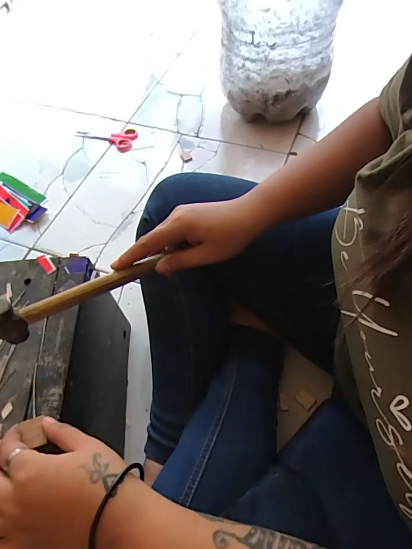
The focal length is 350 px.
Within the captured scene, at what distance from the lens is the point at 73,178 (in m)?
0.767

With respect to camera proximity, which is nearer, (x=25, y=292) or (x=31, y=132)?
(x=25, y=292)

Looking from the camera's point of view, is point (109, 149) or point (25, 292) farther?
point (109, 149)

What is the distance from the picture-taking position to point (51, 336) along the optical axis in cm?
35.3

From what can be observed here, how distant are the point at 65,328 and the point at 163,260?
124 millimetres

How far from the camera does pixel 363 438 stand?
1.095ft

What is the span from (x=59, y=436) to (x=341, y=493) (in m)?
0.241

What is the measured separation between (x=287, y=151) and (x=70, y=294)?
620mm

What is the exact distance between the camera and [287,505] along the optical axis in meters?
0.301

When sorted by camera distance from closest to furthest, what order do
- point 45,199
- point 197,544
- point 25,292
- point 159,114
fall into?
point 197,544
point 25,292
point 45,199
point 159,114

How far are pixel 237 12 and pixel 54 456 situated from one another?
73.5 cm

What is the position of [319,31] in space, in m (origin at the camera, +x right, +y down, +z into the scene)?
(0.210, -0.451, 0.652)

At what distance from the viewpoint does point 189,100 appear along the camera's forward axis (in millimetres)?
887

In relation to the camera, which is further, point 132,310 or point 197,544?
point 132,310

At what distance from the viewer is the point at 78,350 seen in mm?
366

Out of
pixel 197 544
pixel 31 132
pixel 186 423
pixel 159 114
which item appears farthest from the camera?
pixel 31 132

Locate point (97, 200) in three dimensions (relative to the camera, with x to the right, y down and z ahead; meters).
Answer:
(-0.226, -0.155, 0.733)

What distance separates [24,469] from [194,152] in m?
0.693

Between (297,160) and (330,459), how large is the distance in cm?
29.1

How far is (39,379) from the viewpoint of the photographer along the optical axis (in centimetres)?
33.6

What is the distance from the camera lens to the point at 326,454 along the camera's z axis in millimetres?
335

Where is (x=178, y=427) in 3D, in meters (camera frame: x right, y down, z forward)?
(-0.033, 0.188, 0.431)

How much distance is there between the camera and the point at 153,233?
324 mm
